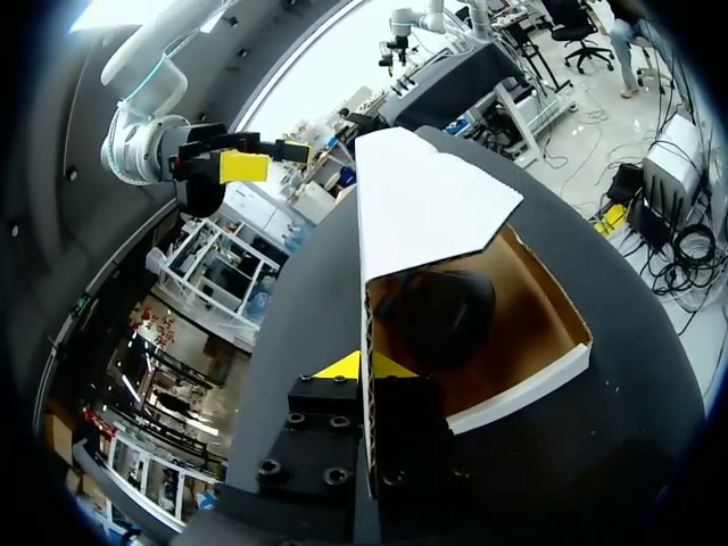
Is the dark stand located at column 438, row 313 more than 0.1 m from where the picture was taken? Yes
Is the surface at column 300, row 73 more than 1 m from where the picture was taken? Yes
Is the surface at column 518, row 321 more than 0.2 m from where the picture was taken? No
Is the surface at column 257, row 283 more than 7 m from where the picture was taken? No
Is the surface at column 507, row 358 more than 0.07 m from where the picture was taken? Yes
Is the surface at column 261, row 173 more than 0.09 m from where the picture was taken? Yes
